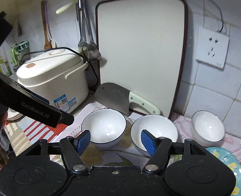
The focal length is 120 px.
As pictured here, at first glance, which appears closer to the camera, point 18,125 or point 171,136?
point 171,136

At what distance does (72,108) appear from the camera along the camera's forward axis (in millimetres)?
409

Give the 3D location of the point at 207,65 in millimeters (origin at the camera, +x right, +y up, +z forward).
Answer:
(235, 90, 261)

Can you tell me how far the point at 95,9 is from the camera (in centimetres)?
33.0

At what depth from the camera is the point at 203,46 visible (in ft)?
0.78

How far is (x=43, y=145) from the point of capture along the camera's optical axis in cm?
7.1

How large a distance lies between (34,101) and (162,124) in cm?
29.4

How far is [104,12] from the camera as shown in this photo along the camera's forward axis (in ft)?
1.01

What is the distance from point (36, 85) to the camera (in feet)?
0.93

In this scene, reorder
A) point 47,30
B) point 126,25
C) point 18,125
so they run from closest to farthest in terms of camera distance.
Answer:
point 126,25
point 18,125
point 47,30

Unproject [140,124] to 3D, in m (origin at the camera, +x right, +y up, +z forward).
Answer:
(0.053, -0.068, 0.315)

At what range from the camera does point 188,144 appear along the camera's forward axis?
7.9 cm

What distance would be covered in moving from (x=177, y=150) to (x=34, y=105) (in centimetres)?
14.0

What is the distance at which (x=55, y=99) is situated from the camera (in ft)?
1.10

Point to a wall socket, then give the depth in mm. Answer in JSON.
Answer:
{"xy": [212, 47], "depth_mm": 223}

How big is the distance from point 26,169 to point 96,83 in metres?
0.49

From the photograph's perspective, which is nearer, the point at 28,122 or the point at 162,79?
the point at 162,79

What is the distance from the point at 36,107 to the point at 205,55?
1.175 ft
